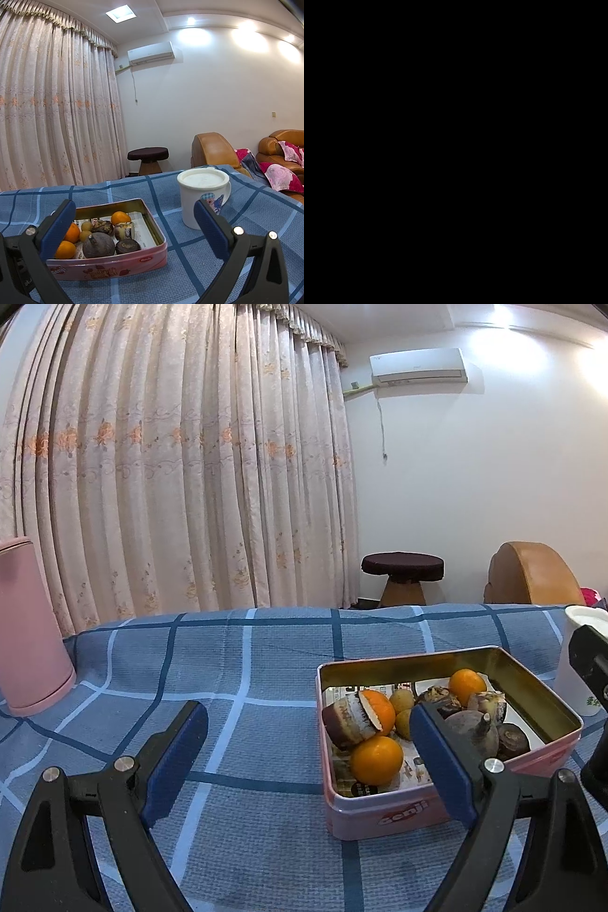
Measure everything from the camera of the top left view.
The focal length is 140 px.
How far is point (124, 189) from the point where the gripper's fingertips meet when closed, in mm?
224

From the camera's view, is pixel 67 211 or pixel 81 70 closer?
pixel 67 211

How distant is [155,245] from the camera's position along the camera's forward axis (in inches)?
7.89

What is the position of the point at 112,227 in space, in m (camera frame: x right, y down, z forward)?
(-0.070, 0.142, 0.234)

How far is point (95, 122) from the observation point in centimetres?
185.9

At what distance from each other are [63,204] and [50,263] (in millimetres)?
126

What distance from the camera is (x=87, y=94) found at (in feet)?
5.46

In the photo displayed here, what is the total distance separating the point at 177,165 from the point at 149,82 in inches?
60.95

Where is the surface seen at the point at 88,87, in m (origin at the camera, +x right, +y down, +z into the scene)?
(-0.829, -0.881, 1.658)

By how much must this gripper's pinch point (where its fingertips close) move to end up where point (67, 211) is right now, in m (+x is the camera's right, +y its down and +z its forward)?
(-0.044, -0.001, -0.043)

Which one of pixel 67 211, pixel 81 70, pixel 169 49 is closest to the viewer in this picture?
pixel 67 211

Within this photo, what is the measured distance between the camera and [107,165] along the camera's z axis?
6.861 feet

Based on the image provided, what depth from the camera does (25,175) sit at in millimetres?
837

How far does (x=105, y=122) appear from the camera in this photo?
6.743 feet

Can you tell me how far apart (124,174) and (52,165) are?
1.45m

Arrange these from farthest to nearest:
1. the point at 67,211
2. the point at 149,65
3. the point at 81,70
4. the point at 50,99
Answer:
the point at 149,65 > the point at 81,70 > the point at 50,99 > the point at 67,211

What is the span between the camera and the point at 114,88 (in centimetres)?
225.0

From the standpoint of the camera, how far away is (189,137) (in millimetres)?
2410

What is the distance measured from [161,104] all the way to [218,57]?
55.75 inches

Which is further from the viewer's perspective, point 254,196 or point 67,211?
point 254,196

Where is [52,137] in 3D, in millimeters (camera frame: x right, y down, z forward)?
(-975, -156, 1163)

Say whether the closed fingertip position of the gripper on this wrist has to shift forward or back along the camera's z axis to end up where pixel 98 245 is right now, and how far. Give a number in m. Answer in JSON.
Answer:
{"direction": "forward", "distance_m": 0.026}

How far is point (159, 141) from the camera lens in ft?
8.34

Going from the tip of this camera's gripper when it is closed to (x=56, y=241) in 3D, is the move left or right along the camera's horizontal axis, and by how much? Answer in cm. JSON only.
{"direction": "left", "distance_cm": 4.2}

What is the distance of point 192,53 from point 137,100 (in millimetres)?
1366

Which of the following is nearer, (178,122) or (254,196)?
(254,196)

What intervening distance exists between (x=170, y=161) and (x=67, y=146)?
176.3cm
